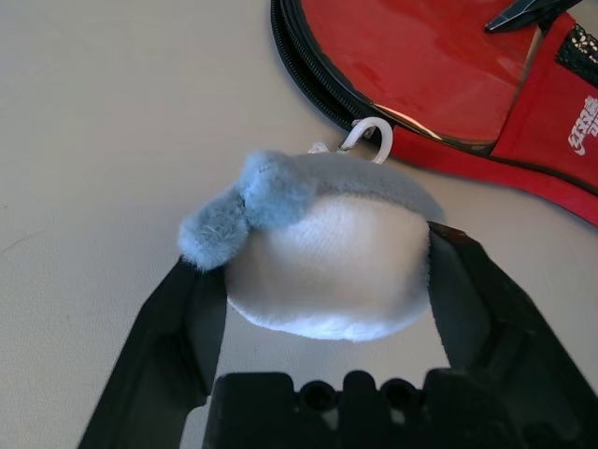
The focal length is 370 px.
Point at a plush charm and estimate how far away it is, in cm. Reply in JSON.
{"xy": [319, 236], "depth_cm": 10.3}
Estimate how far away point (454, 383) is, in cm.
6.3
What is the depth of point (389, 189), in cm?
11.6
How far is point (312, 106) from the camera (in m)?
0.197
